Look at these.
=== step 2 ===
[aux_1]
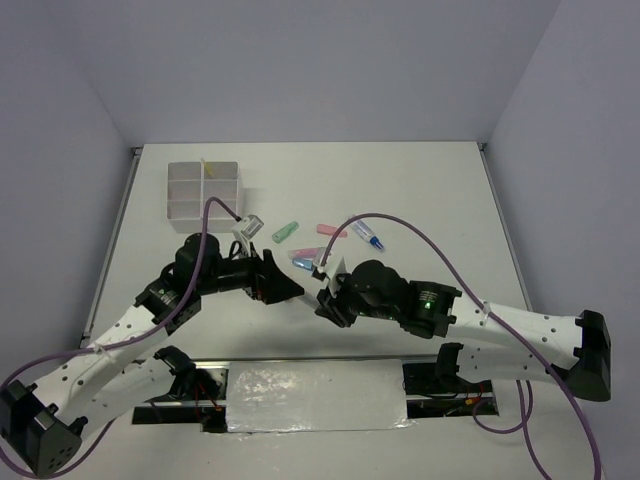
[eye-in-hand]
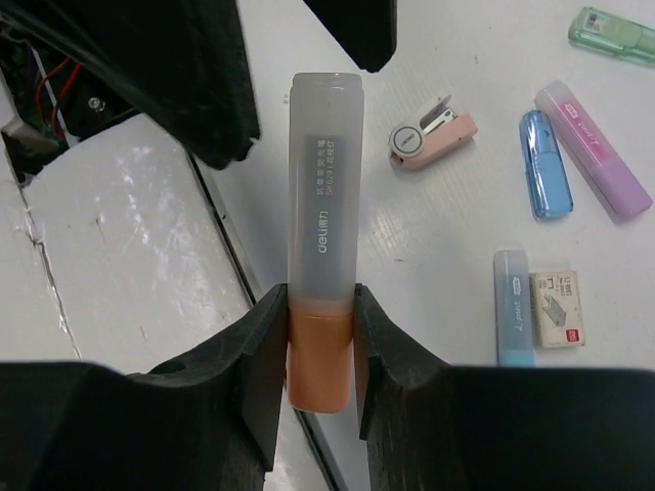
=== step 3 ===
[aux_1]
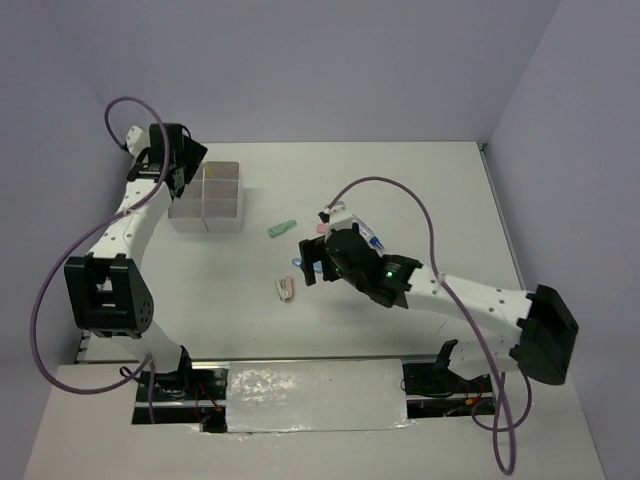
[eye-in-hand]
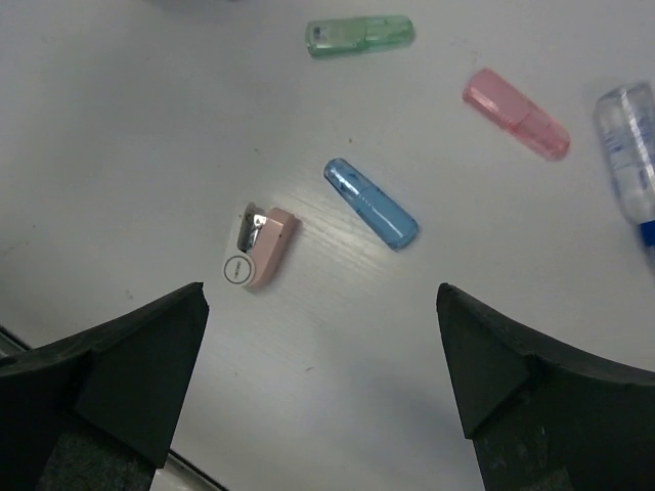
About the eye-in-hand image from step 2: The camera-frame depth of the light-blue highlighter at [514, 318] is 287 mm.
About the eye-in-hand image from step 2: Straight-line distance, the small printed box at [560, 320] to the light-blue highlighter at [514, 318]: 32 mm.
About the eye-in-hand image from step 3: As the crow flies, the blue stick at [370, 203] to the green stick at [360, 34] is 138 mm.
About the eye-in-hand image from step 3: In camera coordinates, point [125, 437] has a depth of 94 mm.
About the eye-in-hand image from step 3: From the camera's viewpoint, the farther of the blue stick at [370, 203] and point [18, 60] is point [18, 60].
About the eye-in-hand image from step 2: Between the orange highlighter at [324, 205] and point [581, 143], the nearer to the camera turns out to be the orange highlighter at [324, 205].
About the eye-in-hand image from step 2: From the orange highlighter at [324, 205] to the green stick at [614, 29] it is 326 mm.
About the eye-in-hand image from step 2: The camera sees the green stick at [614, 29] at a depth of 311 mm.
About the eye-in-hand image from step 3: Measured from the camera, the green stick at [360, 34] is 316 mm away.
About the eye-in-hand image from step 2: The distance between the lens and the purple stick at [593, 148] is 297 mm.
